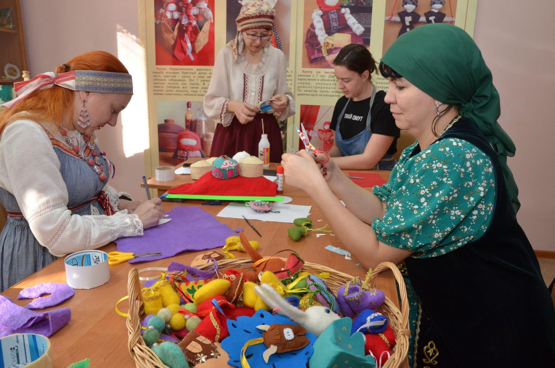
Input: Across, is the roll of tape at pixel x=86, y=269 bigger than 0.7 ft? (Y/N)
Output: N.
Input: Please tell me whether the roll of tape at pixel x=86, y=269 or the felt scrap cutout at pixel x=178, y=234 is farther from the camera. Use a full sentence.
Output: Of the roll of tape at pixel x=86, y=269 and the felt scrap cutout at pixel x=178, y=234, the one sitting further away is the felt scrap cutout.
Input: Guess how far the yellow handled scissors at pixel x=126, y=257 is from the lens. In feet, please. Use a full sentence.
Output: Seen from the camera, the yellow handled scissors at pixel x=126, y=257 lies at a depth of 4.2 ft.
